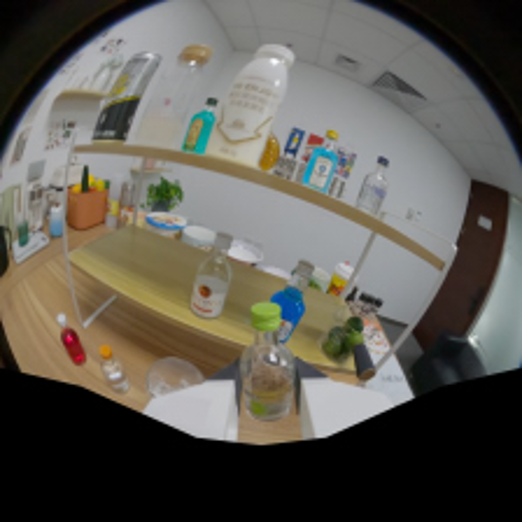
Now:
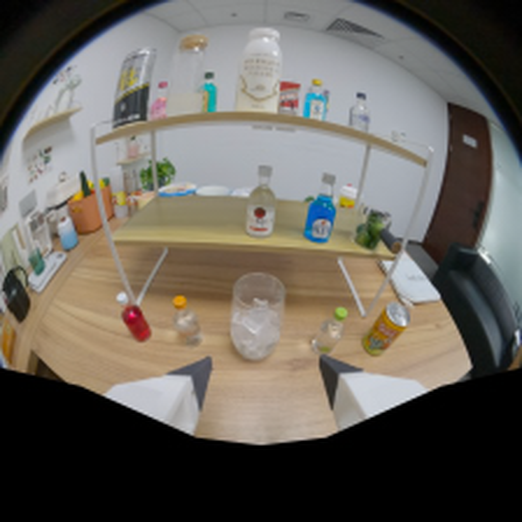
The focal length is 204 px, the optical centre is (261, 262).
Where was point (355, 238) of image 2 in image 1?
[323, 344]
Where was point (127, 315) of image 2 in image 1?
[64, 336]
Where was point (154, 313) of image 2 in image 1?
[95, 343]
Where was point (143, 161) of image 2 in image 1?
[155, 177]
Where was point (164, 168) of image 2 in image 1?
[172, 191]
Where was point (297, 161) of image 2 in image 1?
[305, 222]
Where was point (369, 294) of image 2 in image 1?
hidden
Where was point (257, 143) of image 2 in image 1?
[271, 193]
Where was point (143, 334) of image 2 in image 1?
[78, 358]
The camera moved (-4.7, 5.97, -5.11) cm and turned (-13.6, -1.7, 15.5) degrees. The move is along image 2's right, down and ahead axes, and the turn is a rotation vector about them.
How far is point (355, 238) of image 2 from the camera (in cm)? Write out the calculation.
Same point in image 1: (323, 344)
Lens distortion: too large to triangulate
Depth by eye: about 29.9 cm
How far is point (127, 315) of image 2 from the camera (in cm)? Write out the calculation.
Same point in image 1: (64, 336)
Lens distortion: too large to triangulate
Depth by eye: about 25.7 cm
